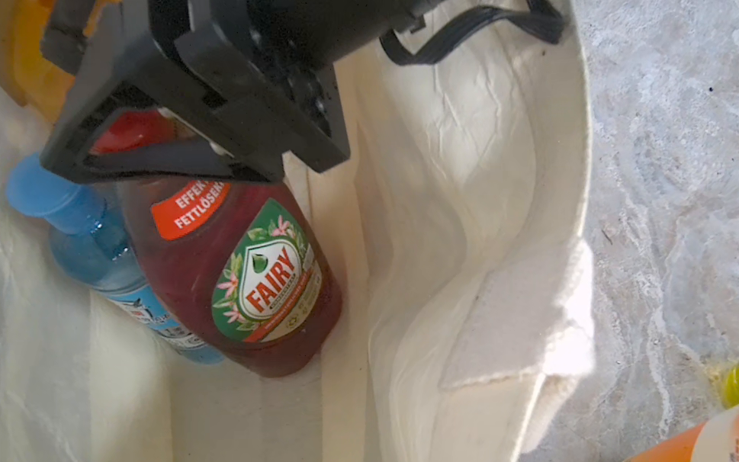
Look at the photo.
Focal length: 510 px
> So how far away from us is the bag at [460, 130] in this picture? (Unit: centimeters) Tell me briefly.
Around 22.3 centimeters.
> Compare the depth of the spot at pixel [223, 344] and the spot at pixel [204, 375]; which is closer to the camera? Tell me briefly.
The spot at pixel [223, 344], it seems.
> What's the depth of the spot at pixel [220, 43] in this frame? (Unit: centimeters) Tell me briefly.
14.3 centimeters.
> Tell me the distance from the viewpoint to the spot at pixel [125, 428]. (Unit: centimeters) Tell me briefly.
It's 31.5 centimeters away.
